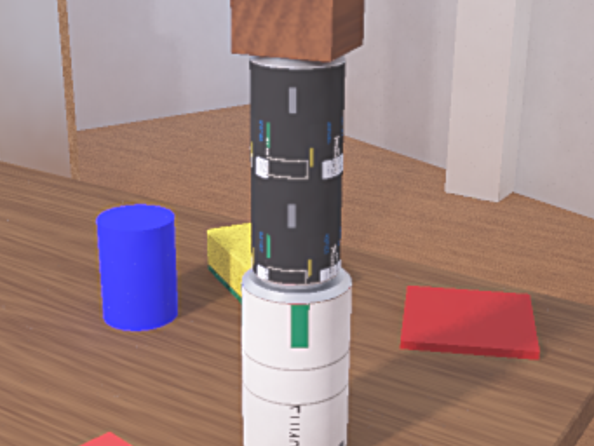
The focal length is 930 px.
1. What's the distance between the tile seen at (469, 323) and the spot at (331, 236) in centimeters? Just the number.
26.3
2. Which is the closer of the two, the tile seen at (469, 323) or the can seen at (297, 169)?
can
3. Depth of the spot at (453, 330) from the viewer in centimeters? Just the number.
74.3
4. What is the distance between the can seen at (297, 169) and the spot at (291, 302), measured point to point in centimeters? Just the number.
7.7
